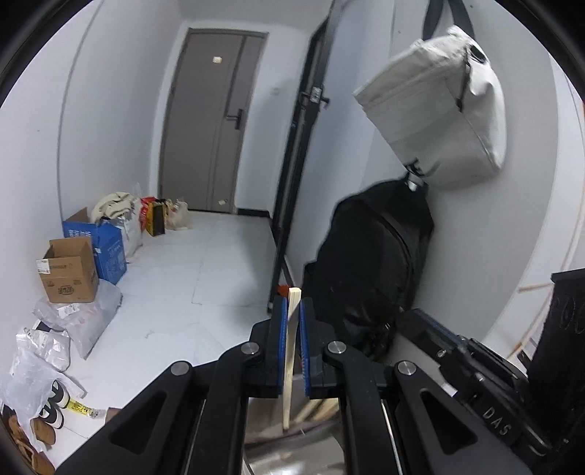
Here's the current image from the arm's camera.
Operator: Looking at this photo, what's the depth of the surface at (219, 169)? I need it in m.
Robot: 2.004 m
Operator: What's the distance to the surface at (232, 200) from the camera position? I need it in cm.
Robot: 217.2 cm
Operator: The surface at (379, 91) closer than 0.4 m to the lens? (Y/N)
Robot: Y
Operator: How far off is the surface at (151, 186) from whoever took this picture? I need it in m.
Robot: 1.846 m
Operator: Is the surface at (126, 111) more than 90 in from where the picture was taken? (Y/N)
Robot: N
